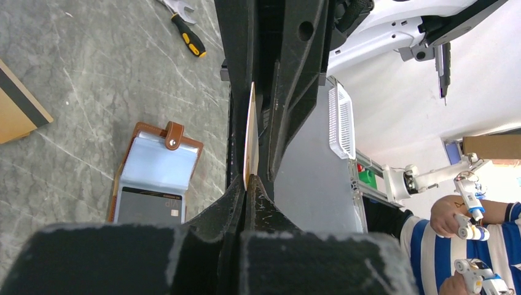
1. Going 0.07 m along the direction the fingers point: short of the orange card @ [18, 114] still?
yes
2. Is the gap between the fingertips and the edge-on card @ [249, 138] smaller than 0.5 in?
no
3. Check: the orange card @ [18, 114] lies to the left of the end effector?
yes
